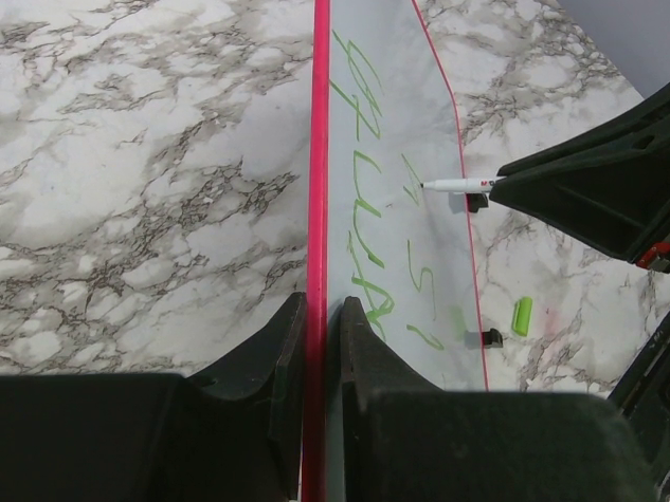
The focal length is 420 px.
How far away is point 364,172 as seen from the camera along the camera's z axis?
0.187m

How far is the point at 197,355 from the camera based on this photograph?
0.331 metres

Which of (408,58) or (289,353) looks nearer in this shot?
(289,353)

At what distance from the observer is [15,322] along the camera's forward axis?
0.305 m

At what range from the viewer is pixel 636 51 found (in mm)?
621

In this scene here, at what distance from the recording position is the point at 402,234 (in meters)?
0.224

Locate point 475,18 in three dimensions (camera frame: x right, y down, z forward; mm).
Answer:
(197, -325, 576)

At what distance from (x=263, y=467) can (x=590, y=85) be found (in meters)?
0.711

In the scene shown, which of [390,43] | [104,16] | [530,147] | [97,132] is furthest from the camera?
[530,147]

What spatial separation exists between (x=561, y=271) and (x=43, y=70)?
562 mm

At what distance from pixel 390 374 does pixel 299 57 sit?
45.4cm

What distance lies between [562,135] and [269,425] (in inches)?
23.56

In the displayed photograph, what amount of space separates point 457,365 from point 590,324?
252 mm

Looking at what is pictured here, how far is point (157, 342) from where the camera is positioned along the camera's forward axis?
326 mm

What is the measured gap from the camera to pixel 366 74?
0.212 meters

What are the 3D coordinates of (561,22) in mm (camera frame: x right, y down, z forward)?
(348, -351, 631)

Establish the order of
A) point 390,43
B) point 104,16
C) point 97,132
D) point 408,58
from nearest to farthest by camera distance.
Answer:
point 390,43 < point 408,58 < point 97,132 < point 104,16

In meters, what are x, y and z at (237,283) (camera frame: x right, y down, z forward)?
(-0.084, 0.029, 0.359)

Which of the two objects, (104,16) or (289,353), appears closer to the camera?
(289,353)

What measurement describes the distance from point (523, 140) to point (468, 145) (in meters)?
0.086

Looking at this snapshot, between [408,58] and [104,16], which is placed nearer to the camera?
[408,58]

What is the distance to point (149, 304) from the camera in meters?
0.334

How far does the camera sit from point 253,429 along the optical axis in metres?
0.056
